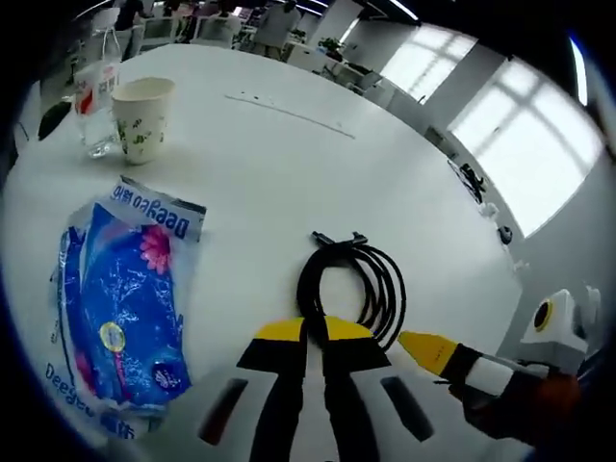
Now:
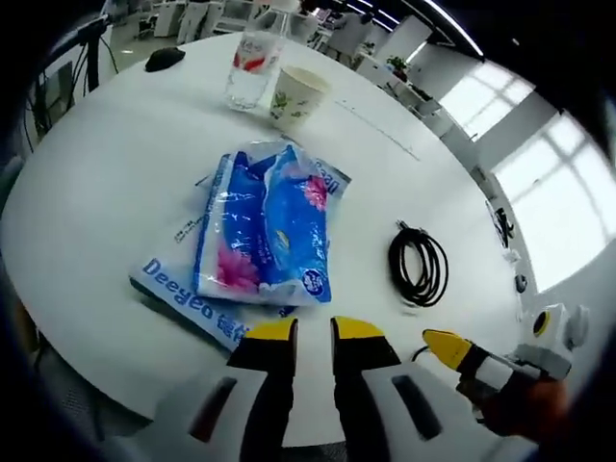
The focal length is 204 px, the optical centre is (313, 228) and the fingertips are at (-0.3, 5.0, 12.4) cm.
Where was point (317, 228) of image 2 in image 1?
[162, 298]
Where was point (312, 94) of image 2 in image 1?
[147, 108]
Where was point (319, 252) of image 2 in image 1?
[168, 333]
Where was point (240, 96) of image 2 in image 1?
[94, 141]
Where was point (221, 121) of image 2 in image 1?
[75, 182]
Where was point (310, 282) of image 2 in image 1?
[163, 378]
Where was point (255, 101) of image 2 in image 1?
[110, 139]
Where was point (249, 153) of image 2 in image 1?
[76, 226]
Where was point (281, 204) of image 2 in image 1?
[105, 284]
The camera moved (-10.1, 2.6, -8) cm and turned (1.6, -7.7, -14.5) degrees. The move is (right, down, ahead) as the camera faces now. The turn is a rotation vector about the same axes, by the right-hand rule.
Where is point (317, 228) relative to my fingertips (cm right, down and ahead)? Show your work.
Match in image 1: (162, 298)
Lens distortion: too large to triangulate
Depth ≈ 18.8 cm
Right of the camera = (x - centre x) · depth / focal length = (317 - 313) · 18.8 / 204 = 0.4 cm
Down from the camera = (y - centre y) · depth / focal length = (228 - 228) · 18.8 / 204 = 0.0 cm
From the fingertips = (right, down, depth) - fingertips = (0.4, 0.0, 18.8) - (-0.3, 5.0, 12.4) = (0.7, -5.0, 6.4) cm
Between the fingers? no
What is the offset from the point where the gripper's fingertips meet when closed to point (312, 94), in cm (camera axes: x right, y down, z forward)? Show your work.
Match in image 1: (147, 108)
Lens distortion: too large to triangulate
Depth ≈ 20.3 cm
Right of the camera ≈ -0.2 cm
Down from the camera ≈ -15.9 cm
From the fingertips = (right, down, depth) - fingertips = (-0.2, -15.9, 20.3) - (-0.3, 5.0, 12.4) = (0.1, -20.9, 7.9) cm
Between the fingers? no
